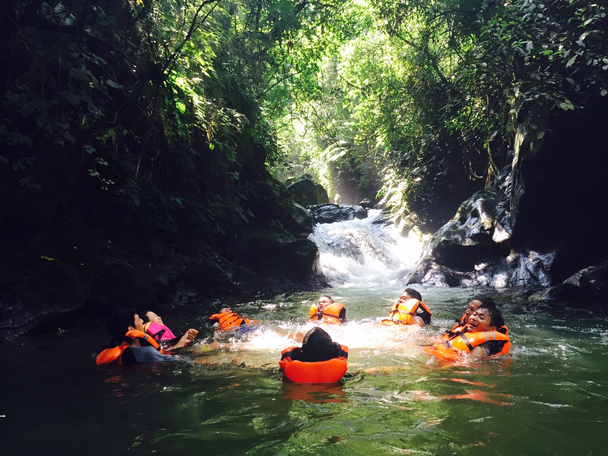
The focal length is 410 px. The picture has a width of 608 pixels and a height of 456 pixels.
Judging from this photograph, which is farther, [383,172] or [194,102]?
[383,172]

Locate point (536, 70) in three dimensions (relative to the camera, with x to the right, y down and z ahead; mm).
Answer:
(5235, -3545, 9258)

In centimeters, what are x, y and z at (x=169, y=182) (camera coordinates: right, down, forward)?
(-310, -106, 950)

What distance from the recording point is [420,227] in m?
17.2

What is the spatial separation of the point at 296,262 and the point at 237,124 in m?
4.23

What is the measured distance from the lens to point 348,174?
27906mm

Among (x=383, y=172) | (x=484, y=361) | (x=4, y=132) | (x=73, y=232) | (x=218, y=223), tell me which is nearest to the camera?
(x=484, y=361)

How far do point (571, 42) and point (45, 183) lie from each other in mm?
10127

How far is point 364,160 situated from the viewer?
84.1ft

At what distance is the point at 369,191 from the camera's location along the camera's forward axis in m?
26.0

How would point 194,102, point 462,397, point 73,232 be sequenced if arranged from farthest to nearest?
point 194,102 > point 73,232 > point 462,397

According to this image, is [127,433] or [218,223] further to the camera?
[218,223]

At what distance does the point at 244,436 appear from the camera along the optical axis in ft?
8.26

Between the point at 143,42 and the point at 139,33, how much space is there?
0.16 m

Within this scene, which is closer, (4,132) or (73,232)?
(4,132)

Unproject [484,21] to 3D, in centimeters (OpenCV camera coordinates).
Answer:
(485, -555, 1102)

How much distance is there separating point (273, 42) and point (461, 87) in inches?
262

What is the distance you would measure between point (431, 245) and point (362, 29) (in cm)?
742

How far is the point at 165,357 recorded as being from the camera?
4.54m

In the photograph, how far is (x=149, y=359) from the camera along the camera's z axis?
445cm

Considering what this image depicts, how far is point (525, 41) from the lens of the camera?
8445 millimetres

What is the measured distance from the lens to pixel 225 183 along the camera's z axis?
11.6 metres

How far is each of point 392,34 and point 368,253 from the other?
763 cm
